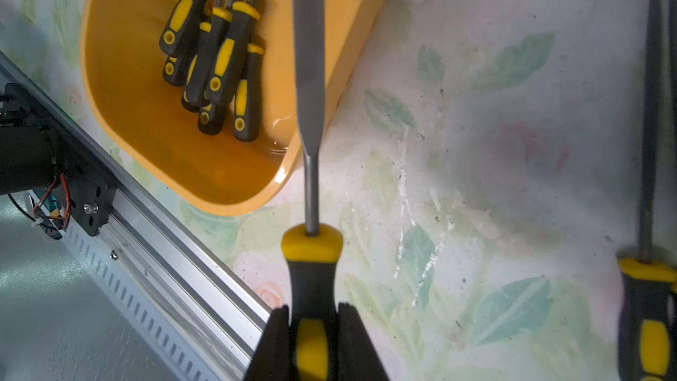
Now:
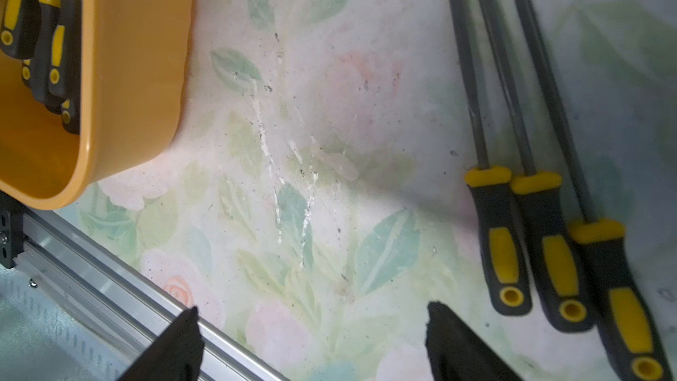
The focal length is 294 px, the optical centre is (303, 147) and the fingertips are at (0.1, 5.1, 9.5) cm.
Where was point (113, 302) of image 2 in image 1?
[195, 291]
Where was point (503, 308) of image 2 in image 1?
out of view
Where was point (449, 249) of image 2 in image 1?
[581, 323]
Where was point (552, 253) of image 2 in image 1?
out of view
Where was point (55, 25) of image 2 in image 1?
[223, 37]
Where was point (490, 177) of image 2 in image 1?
[654, 274]
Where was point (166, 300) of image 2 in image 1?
[254, 302]
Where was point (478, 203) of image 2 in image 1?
[630, 291]
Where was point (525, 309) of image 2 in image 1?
out of view
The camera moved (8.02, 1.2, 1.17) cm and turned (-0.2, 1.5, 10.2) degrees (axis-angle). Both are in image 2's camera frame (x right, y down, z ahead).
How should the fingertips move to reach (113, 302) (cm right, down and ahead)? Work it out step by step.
In image 1: (195, 291)
Lens distortion: small
Without the rotation = (195, 291) rotated by (0.2, -1.5, -10.2) degrees = (214, 309)
Disparity in x = 214 - 113 = 101 px
Pixels from centre = 214 - 303 = -89 px
Depth = (focal length * move right - pixels from centre * move ahead) / disparity = (294 * 8.02 - (-89) * 1.17) / 101 = (2357.88 - (-104.13)) / 101 = 2462.01 / 101 = 24.4 cm
Right of the camera ~ -15.8 cm
Down from the camera ~ 12.0 cm
From the fingertips = (right, down, depth) - fingertips = (-15.8, 12.0, 24.4) - (0.1, 5.1, 9.5) = (-15.9, 6.9, 14.9) cm
Between the fingers? no
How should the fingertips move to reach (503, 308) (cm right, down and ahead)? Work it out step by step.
In image 1: out of view, so can't triangulate
Estimated depth ~ 12.5 cm
Right of the camera ~ 8.6 cm
Down from the camera ~ 6.4 cm
From the fingertips = (right, down, depth) - fingertips = (8.6, 6.4, 12.5) - (0.1, 5.1, 9.5) = (8.5, 1.3, 3.0) cm
Between the fingers? no
